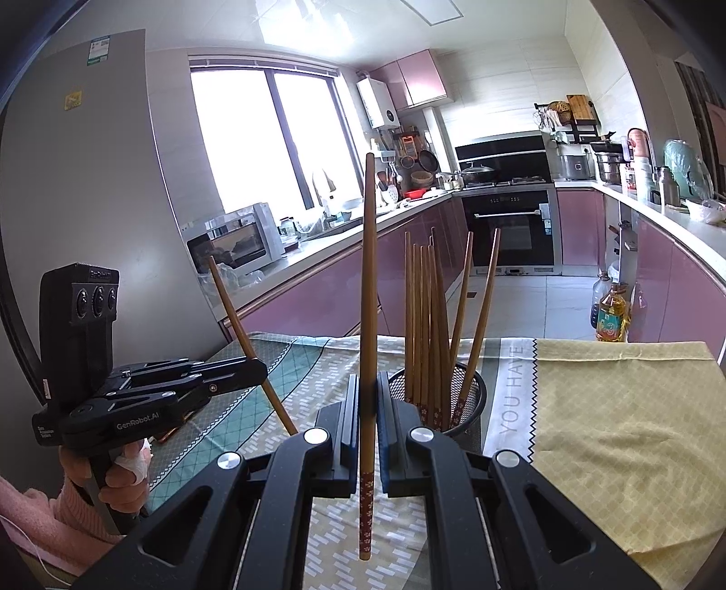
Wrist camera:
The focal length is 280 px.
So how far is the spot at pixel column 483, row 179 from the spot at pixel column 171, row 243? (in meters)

roughly 2.364m

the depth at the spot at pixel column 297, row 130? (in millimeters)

I'd estimate 1694mm.

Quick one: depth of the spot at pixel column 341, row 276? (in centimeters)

The depth is 112.1cm.

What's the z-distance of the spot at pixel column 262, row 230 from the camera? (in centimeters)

Roughly 95.1cm from the viewpoint.

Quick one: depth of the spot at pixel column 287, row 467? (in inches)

Maybe 2.5in.

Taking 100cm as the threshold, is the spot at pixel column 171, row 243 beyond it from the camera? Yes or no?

no

